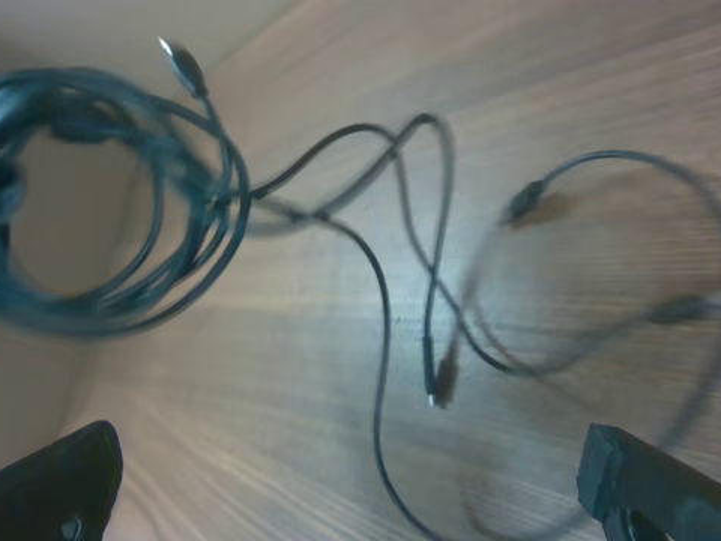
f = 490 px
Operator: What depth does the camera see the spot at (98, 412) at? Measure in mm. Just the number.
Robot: 709
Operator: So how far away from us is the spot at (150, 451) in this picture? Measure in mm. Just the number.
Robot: 550
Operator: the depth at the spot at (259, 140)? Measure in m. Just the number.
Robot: 0.565
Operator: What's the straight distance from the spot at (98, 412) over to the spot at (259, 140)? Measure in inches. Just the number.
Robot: 18.5
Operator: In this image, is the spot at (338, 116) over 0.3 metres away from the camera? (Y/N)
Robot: Y
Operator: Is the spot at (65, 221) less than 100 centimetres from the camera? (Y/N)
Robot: Y
